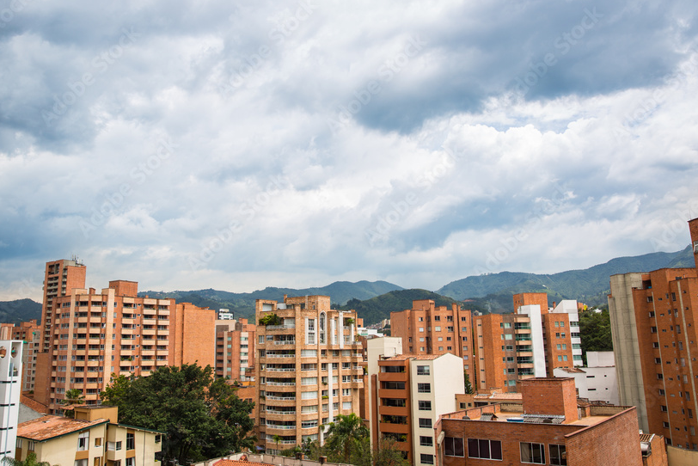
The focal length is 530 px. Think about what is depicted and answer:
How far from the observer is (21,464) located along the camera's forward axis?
1486 inches

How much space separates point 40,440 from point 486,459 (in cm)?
3499

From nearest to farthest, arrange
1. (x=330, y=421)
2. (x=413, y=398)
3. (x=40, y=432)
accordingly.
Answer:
1. (x=40, y=432)
2. (x=413, y=398)
3. (x=330, y=421)

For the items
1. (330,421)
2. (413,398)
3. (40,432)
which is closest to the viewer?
(40,432)

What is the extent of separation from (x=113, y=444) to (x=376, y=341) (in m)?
32.1

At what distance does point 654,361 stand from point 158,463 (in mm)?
68777

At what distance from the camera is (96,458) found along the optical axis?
4624 cm

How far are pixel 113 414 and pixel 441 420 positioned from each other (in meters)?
33.7

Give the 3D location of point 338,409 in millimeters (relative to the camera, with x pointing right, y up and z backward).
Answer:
(-1631, -24885, -75210)

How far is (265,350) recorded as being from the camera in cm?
7359

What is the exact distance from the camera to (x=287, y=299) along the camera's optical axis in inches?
3122

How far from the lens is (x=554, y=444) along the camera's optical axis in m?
32.2

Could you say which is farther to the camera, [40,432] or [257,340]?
[257,340]

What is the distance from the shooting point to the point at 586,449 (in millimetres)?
31905

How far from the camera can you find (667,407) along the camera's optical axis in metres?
77.2

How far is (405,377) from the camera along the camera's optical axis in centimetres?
6060

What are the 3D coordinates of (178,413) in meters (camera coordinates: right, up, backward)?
(-19.70, -20.77, -60.42)

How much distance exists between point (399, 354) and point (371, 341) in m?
5.66

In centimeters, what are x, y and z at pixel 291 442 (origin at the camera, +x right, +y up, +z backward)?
(-747, -2704, -6870)

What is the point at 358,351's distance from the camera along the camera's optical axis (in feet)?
264

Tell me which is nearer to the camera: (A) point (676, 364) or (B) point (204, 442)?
(B) point (204, 442)

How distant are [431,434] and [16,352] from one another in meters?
41.2
